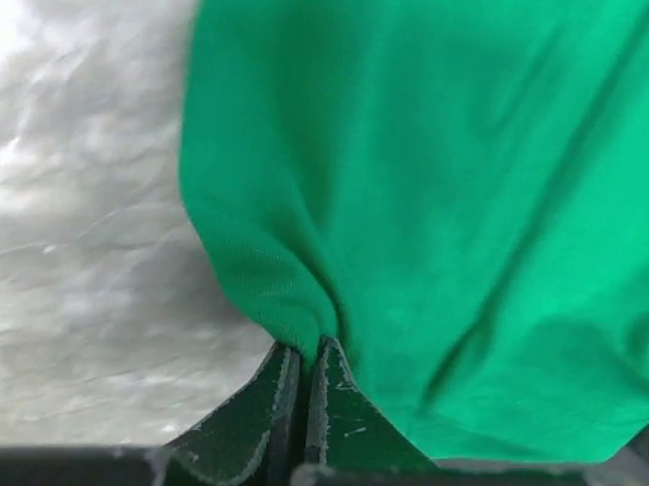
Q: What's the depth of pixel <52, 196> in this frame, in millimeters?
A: 146 millimeters.
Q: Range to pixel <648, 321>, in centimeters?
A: 24.6 centimeters.
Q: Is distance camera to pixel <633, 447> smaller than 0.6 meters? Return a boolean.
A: True
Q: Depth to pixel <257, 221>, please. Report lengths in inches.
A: 6.4 inches.
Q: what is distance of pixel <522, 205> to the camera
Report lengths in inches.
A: 8.0 inches.
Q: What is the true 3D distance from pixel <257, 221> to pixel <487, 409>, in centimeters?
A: 13.2 centimeters.
